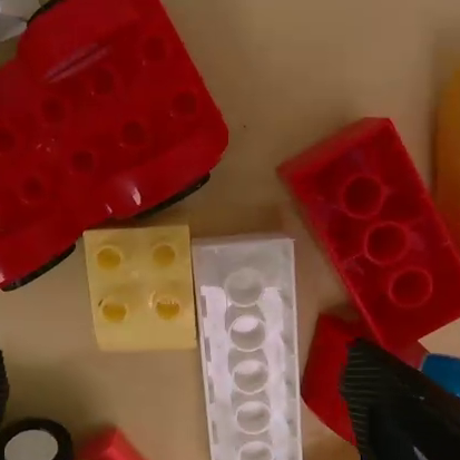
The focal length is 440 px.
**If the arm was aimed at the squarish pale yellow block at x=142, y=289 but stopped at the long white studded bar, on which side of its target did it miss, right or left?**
Right

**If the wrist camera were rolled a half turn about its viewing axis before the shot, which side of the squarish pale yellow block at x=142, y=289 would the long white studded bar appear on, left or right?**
Left

